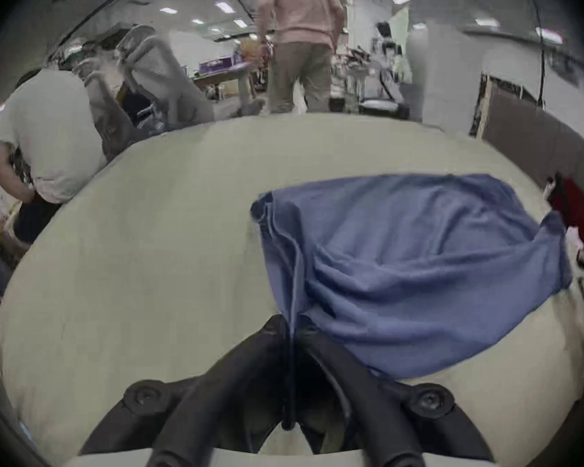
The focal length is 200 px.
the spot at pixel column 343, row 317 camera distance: 160 mm
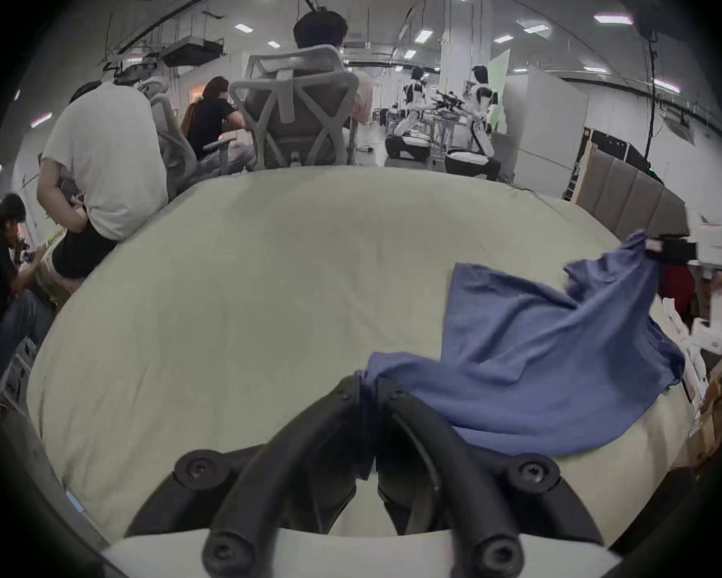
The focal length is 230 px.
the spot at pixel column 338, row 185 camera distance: 651 mm
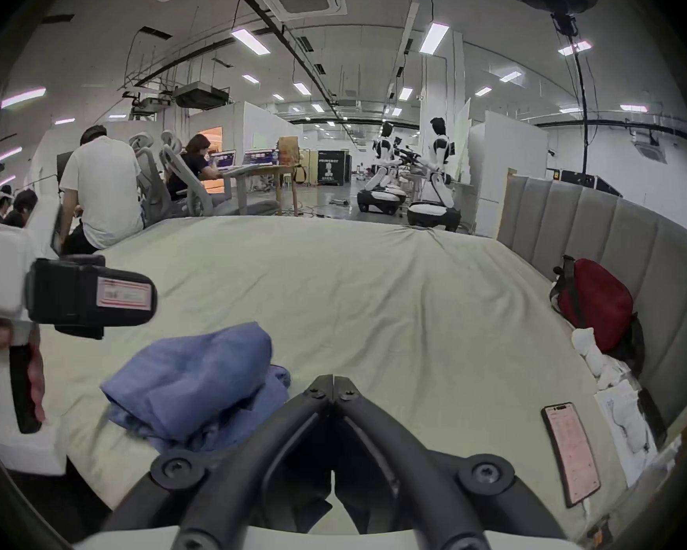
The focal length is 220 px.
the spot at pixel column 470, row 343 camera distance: 337 mm
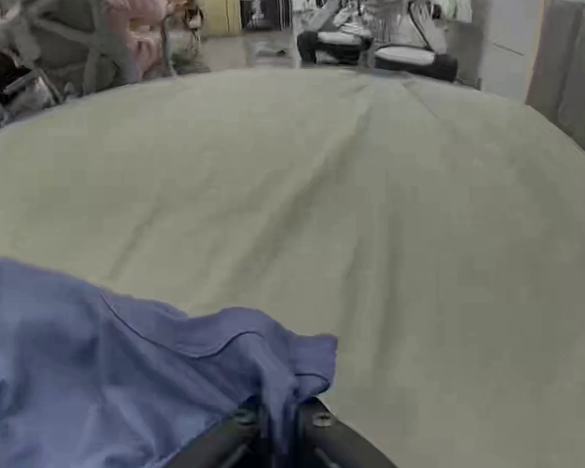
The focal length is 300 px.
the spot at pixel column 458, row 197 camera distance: 276 mm
